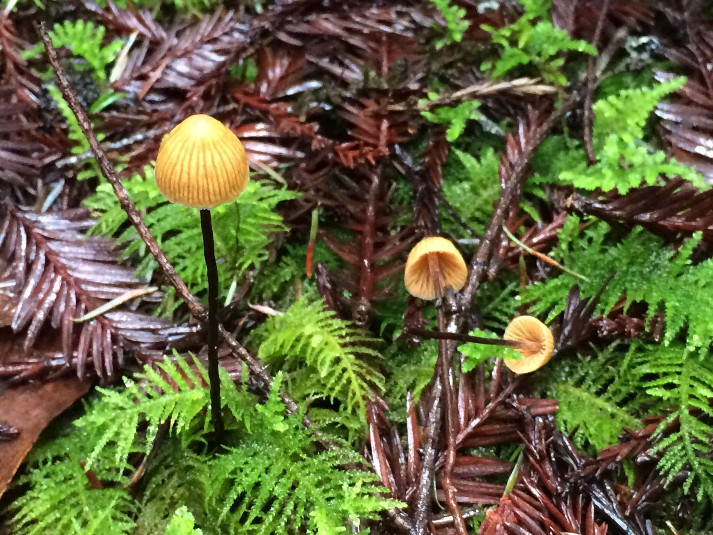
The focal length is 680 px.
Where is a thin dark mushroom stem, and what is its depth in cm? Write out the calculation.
Position in the image: (213, 325)
Edges: (206, 210), (219, 443)
Span in the image = √((219 - 206)² + (443 - 210)²) = 233 px
Physical span ≈ 3.3 cm
Depth = focal length × physical span / span in the image = 680 × 3.3 / 233 = 9.6 cm
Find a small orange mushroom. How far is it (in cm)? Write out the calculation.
Position in the image: (205, 187)
Edges: (197, 116), (219, 439)
Span in the image = √((219 - 197)² + (439 - 116)²) = 324 px
Physical span ≈ 4.0 cm
Depth = focal length × physical span / span in the image = 680 × 4.0 / 324 = 8.4 cm
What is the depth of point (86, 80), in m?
0.139
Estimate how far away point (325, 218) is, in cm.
13.1
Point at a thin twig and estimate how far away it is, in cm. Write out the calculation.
Position in the image: (144, 230)
Edges: (38, 24), (306, 424)
Span in the image = √((306 - 38)² + (424 - 24)²) = 481 px
Physical span ≈ 7.4 cm
Depth = focal length × physical span / span in the image = 680 × 7.4 / 481 = 10.5 cm
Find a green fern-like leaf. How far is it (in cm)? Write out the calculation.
Position in the image: (189, 232)
Edges: (98, 224), (284, 230)
Span in the image = √((284 - 98)² + (230 - 224)²) = 186 px
Physical span ≈ 3.4 cm
Depth = focal length × physical span / span in the image = 680 × 3.4 / 186 = 12.4 cm
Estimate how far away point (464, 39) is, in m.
0.143
